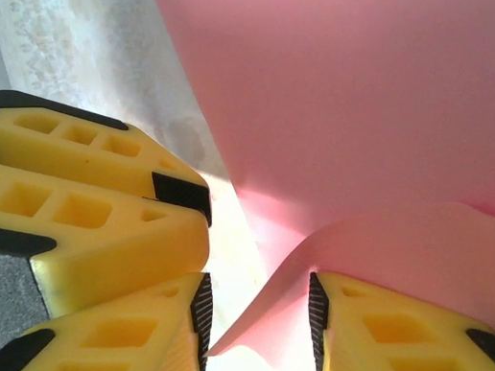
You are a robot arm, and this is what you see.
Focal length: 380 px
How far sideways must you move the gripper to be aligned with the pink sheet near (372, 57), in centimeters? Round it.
right: 2 cm
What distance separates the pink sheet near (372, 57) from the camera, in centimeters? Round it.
7 cm
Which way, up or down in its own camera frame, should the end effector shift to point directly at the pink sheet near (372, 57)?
up
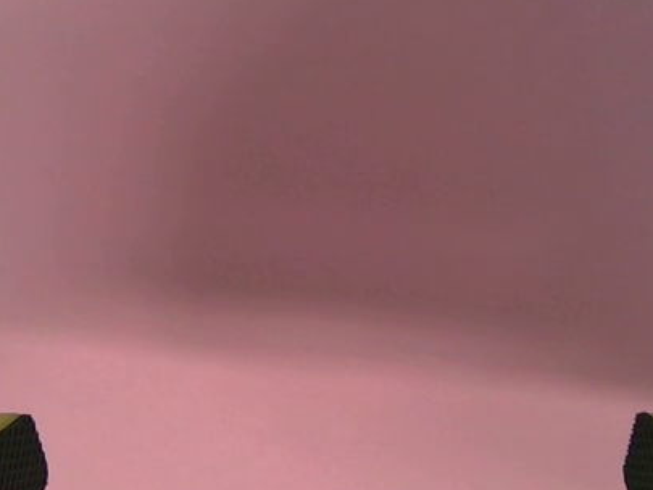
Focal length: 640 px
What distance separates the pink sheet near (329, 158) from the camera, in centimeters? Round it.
13 cm
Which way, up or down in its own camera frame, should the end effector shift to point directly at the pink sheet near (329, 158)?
up
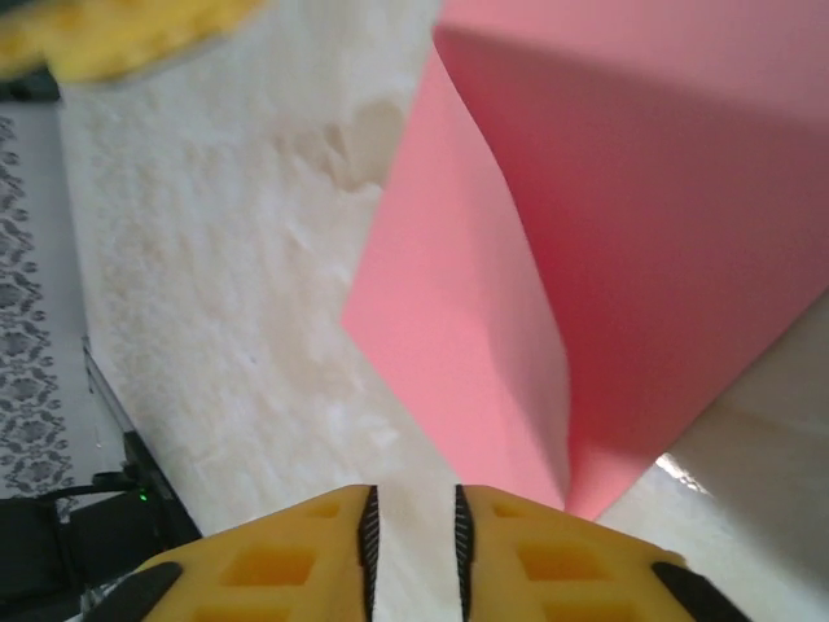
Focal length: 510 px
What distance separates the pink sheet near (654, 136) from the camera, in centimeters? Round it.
9 cm
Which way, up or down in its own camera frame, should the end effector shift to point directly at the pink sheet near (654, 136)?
up
